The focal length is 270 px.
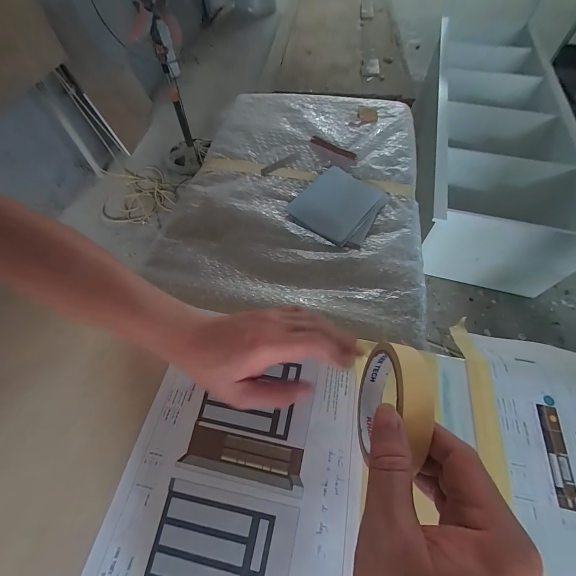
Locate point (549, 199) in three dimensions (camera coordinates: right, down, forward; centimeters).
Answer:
(128.3, -43.3, 134.2)

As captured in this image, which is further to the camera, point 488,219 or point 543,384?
point 488,219

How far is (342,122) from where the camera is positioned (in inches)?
23.95

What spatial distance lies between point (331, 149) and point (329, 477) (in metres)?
0.55

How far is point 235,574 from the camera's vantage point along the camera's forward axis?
21.4cm

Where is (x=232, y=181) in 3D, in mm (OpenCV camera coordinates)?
(-103, -198, 508)

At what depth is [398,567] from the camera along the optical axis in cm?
11.8

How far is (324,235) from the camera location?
1.425 ft

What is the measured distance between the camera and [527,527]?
0.23m

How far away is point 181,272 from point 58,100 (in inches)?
73.71

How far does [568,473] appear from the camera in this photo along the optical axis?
0.808ft

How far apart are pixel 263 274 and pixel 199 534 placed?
287 mm

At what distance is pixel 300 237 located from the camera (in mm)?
436

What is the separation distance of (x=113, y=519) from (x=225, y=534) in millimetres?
96

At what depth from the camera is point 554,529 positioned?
227 millimetres

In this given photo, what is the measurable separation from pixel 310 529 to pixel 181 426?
0.14 meters

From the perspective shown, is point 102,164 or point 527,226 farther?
point 102,164

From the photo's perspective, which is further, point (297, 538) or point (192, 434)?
point (192, 434)

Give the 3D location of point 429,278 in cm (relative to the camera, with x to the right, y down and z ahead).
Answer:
(69.7, -4.7, 134.6)

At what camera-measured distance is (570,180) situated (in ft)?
4.23

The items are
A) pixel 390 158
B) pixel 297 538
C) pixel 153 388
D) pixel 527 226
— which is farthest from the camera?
pixel 527 226

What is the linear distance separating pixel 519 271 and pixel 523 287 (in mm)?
118

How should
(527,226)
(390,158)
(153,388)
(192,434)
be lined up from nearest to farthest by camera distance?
(192,434), (153,388), (390,158), (527,226)
